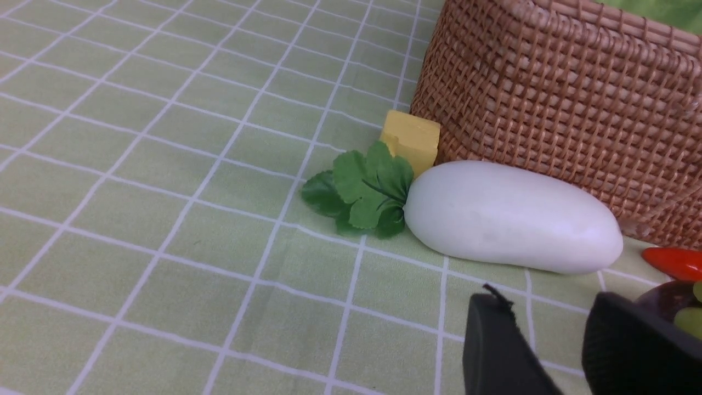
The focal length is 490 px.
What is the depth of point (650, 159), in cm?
27.6
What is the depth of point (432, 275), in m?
0.261
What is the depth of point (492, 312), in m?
0.101
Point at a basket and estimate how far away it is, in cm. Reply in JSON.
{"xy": [559, 85], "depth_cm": 26.3}
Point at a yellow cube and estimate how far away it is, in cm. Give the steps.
Location: (410, 132)
Edges: (380, 136), (437, 154)
Span in the image = √((437 − 380)² + (154 − 136)²) = 60 px
Real span ≈ 3.4 cm
Depth = focal length × real span ÷ span in the image = 490 × 3.4 ÷ 60 = 27.8 cm
